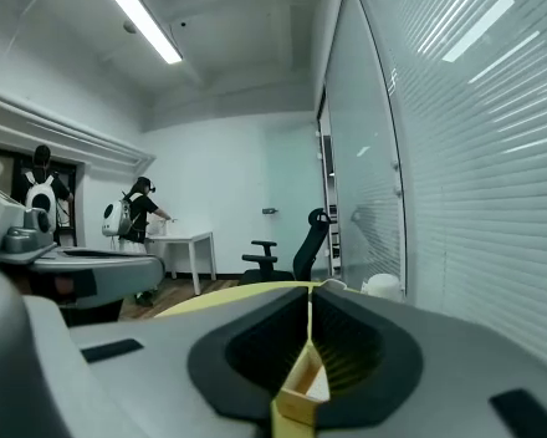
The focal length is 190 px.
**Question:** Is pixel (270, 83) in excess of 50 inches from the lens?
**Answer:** yes

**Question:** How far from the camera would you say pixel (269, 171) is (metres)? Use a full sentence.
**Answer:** Pixel (269, 171) lies at roughly 2.338 metres from the camera.

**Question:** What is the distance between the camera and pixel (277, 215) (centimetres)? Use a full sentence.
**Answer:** From the viewpoint of this photo, pixel (277, 215) is 234.0 centimetres away.

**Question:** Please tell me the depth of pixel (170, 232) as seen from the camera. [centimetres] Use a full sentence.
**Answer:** Measured from the camera, pixel (170, 232) is 235.1 centimetres away.

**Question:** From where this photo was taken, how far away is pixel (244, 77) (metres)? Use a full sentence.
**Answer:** Pixel (244, 77) has a depth from the camera of 2.370 metres.

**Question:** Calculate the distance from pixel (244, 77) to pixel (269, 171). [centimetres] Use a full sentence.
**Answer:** The segment joining pixel (244, 77) and pixel (269, 171) has a length of 152.8 centimetres.

